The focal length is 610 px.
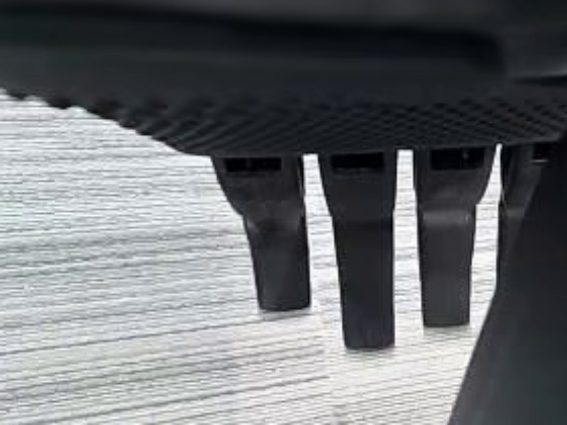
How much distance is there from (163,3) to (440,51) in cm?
2.7

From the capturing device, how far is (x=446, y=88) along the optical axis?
70mm

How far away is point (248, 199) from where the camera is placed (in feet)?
0.453

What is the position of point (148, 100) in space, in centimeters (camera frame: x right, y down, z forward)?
(-1.6, -1.3, 7.7)

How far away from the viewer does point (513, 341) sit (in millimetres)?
68

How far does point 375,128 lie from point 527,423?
4.3cm

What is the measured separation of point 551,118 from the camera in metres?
0.081

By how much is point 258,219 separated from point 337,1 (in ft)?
0.300

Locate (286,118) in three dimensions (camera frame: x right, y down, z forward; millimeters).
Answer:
(1, -13, 83)

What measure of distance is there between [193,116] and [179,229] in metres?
0.596

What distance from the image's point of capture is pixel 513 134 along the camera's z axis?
0.291 ft

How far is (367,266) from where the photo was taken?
150mm

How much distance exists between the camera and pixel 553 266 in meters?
0.063

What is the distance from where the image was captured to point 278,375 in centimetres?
62.8

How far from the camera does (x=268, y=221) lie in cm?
14.6

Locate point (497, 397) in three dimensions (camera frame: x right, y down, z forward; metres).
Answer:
(0.026, 0.022, 0.071)
